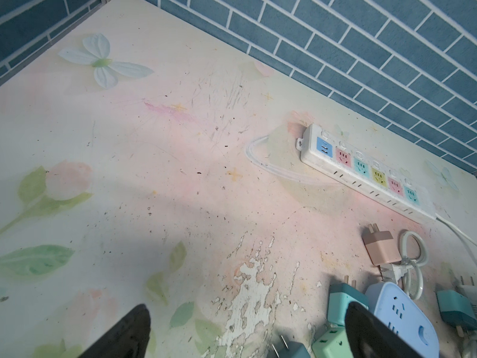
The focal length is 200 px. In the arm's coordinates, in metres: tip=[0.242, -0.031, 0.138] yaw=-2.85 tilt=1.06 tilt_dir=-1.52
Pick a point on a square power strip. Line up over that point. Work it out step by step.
Square power strip: at (328, 153)
Spot straight below the gripper: (195, 314)
Error right in the image ≈ 0.197 m
Error up in the image ≈ 0.230 m
Image right, in the arm's axes = (cos(yaw), sin(yaw)) = (cos(-2.85), sin(-2.85)) = (-0.958, -0.287)
Image up, in the arm's axes = (-sin(yaw), cos(yaw)) = (0.287, -0.958)
Move = error right × image right + error up × image up = 0.197 × (-0.958, -0.287) + 0.230 × (0.287, -0.958) = (-0.123, -0.277) m
Target = tip + move = (0.242, -0.031) + (-0.123, -0.277) = (0.119, -0.308) m
Distance to move = √((-0.123)² + (-0.277)²) = 0.303 m
Lined up before moving (within 0.02 m)? 0.303 ≥ 0.02, so no
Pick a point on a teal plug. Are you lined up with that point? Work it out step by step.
Teal plug: at (457, 313)
Spot straight below the gripper: (195, 314)
Error right in the image ≈ 0.395 m
Error up in the image ≈ 0.001 m
Image right, in the arm's axes = (cos(yaw), sin(yaw)) = (cos(-2.85), sin(-2.85)) = (-0.958, -0.287)
Image up, in the arm's axes = (-sin(yaw), cos(yaw)) = (0.287, -0.958)
Move = error right × image right + error up × image up = 0.395 × (-0.958, -0.287) + 0.001 × (0.287, -0.958) = (-0.378, -0.114) m
Target = tip + move = (0.242, -0.031) + (-0.378, -0.114) = (-0.136, -0.145) m
Distance to move = √((-0.378)² + (-0.114)²) = 0.395 m
Lined up (within 0.02 m)? 0.395 ≥ 0.02, so no
